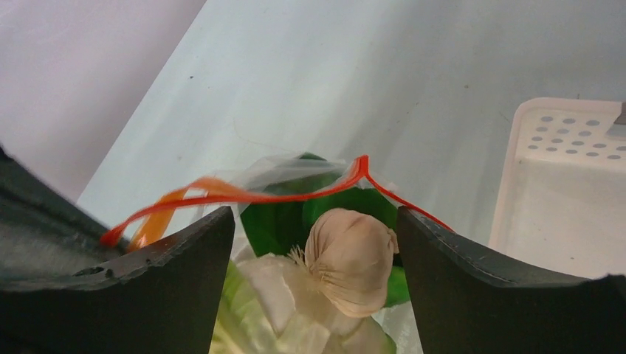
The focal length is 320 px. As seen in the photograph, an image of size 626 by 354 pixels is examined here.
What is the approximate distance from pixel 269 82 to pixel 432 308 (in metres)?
0.436

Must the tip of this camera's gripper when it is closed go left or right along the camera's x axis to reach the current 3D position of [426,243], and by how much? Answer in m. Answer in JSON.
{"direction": "right", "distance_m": 0.039}

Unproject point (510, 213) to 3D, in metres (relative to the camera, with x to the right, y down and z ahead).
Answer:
(0.187, 0.034, 0.302)

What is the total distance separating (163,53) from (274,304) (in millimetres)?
637

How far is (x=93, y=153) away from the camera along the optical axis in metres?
0.582

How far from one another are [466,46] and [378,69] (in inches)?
4.26

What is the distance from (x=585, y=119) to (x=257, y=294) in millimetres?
270

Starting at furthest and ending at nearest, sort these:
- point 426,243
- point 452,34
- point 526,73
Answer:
1. point 452,34
2. point 526,73
3. point 426,243

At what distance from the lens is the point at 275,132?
17.48 inches

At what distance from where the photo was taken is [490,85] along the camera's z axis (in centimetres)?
35.5

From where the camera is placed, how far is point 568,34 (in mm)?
344

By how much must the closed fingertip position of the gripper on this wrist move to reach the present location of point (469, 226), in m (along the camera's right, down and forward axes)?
(0.152, 0.031, 0.162)

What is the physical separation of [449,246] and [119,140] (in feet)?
2.035

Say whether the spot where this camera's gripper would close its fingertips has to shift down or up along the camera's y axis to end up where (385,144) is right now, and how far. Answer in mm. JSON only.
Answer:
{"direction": "up", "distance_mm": 58}

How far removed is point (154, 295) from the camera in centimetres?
7.8

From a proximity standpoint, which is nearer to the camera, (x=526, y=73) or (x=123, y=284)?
(x=123, y=284)

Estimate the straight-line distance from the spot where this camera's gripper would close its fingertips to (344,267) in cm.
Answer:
2.9

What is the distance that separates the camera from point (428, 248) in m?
0.109

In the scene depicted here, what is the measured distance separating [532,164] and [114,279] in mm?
354

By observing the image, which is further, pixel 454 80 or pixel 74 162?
pixel 74 162

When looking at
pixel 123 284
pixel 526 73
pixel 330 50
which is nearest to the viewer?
pixel 123 284

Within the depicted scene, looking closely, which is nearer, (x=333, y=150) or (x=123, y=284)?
(x=123, y=284)

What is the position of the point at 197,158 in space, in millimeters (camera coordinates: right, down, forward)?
(-179, -31, 481)

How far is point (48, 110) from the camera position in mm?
507

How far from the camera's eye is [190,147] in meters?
0.495

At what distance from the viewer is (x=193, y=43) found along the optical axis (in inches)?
23.26

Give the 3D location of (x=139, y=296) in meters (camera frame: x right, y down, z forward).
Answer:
(-0.040, 0.027, 0.071)
